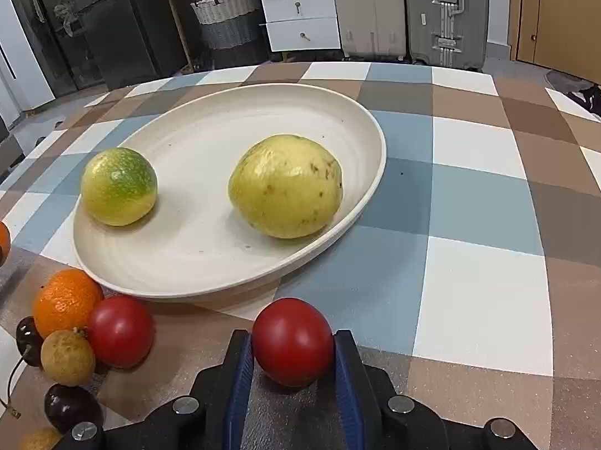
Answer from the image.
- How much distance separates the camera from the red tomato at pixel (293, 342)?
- The red tomato at pixel (293, 342) sits about 117mm away.
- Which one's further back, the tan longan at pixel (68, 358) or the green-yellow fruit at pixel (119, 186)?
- The green-yellow fruit is farther.
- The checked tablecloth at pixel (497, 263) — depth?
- The camera is 162mm from the checked tablecloth at pixel (497, 263).
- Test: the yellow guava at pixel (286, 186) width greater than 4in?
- no
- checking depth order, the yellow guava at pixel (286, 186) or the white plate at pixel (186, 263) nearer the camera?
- The yellow guava is closest.
